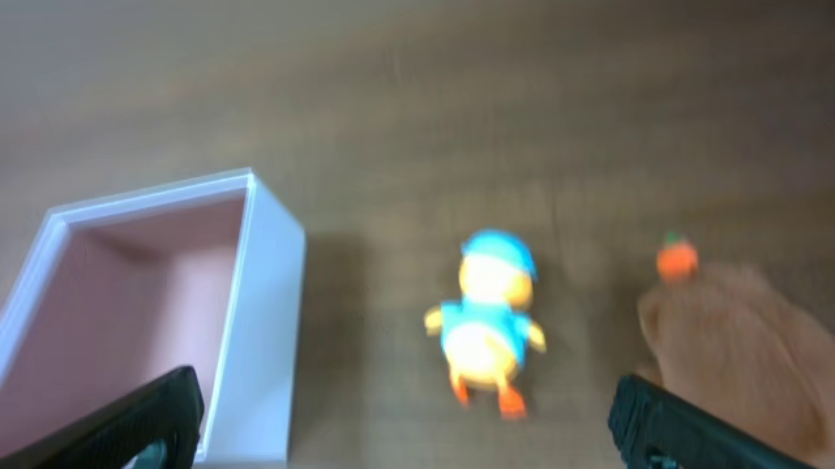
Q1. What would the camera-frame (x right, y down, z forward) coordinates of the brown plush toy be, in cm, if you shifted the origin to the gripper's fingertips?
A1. [15.5, 2.1, 10.2]

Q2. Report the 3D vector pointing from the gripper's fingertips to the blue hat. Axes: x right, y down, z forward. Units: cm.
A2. [5.6, -2.8, 20.2]

